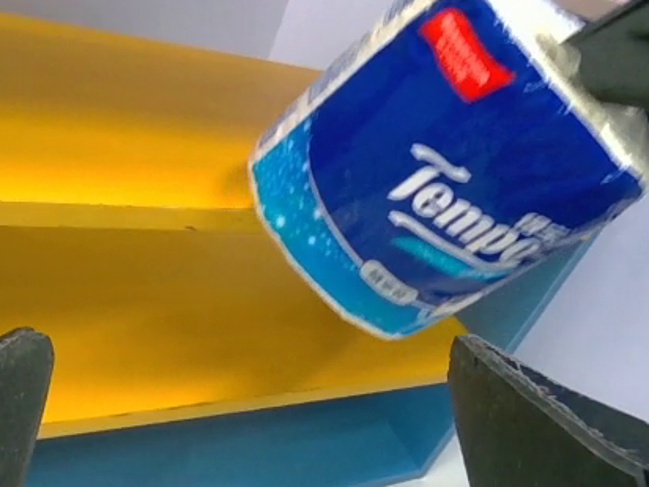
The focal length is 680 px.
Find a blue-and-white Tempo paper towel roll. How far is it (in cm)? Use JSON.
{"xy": [441, 164], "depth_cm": 21.6}
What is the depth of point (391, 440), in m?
0.618
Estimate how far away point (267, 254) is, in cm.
54.5
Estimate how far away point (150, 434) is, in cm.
53.1
